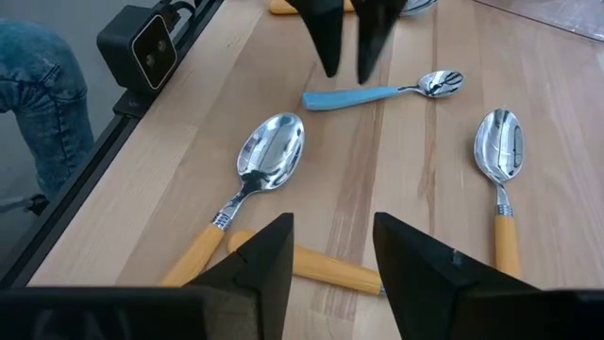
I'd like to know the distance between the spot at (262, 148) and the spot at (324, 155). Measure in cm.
4.8 centimeters
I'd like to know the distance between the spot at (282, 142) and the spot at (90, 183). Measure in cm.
13.2 centimeters
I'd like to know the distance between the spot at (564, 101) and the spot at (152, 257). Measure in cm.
38.2 centimeters
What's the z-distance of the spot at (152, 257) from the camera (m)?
0.183 meters
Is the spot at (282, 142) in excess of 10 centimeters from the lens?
Yes
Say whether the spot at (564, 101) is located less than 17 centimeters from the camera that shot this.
No
